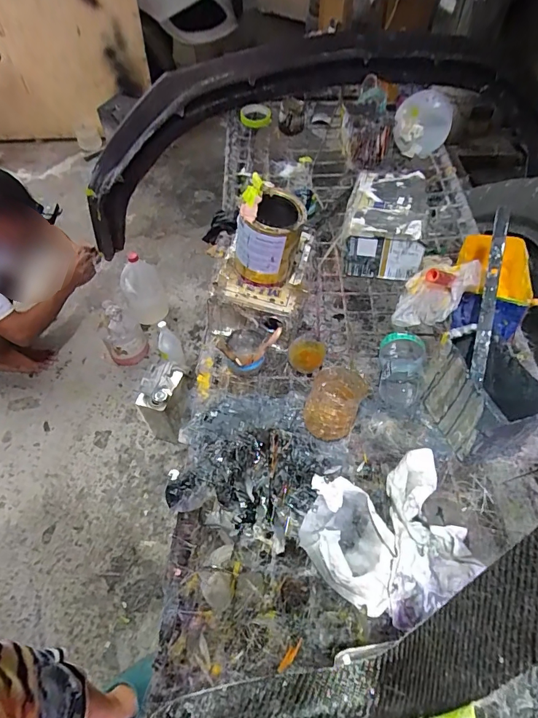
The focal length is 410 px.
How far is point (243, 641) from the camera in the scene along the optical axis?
0.514 metres

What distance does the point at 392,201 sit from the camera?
0.901m

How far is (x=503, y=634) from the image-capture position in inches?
9.58

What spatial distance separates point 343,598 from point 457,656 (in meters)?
0.289

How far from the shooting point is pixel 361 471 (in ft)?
2.108

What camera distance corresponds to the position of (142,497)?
1387 millimetres

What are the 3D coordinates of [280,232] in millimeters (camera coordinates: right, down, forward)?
(18, -192, 630)

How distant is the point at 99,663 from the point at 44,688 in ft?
2.137

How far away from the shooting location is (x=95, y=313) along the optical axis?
2.024 m

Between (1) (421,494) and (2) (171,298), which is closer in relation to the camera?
(1) (421,494)

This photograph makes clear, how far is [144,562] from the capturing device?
4.144 ft

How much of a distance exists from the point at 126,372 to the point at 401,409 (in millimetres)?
1342

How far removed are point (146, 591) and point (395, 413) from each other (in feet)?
3.191

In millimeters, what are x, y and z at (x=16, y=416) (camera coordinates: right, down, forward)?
(-987, 224, 1613)

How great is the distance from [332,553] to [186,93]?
141.9cm

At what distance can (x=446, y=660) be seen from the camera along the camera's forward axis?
279mm

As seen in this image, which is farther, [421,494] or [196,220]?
[196,220]

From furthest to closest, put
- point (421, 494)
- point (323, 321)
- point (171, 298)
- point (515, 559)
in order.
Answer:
1. point (171, 298)
2. point (323, 321)
3. point (421, 494)
4. point (515, 559)

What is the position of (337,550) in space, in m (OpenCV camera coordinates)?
(0.092, 0.257, 0.555)

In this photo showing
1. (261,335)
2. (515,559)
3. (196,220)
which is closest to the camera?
(515,559)

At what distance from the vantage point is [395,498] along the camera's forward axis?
584 mm

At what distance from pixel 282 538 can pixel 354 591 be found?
0.112 meters

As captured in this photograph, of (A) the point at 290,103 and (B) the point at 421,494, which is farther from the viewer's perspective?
(A) the point at 290,103
